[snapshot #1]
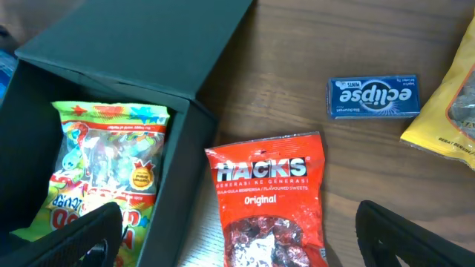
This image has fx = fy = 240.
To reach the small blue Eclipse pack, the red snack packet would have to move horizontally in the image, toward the right.
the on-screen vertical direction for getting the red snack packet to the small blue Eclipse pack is up
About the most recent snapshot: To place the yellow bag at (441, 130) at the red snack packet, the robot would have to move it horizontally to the left in the image.
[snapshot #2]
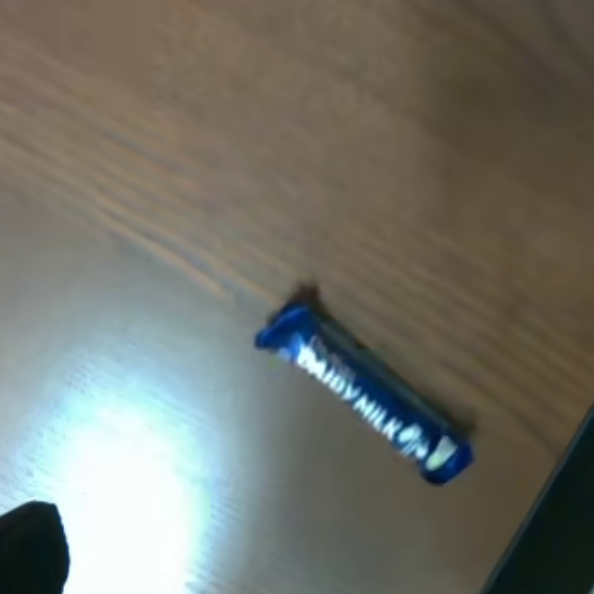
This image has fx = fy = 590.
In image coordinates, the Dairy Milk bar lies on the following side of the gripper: right.
